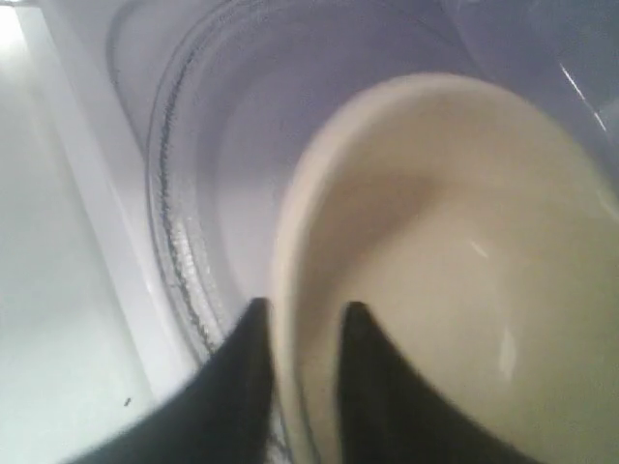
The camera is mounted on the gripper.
Is the spot at pixel x=55, y=263 more in the foreground than the spot at pixel x=148, y=430? True or false?
False

In this image, which is closer: the spot at pixel x=153, y=380 or the spot at pixel x=228, y=445? Tell me briefly.
That's the spot at pixel x=228, y=445.

Give me the depth of the spot at pixel x=109, y=354. Tell me briefly.
Approximately 16.9 cm.

What is the distance between the camera and the spot at pixel x=173, y=413? Tell me briefly.
I'd say 6.9 cm.

How far is the spot at pixel x=249, y=449 to the spot at pixel x=228, y=445? Tell me briefly.
I get 0.4 cm.

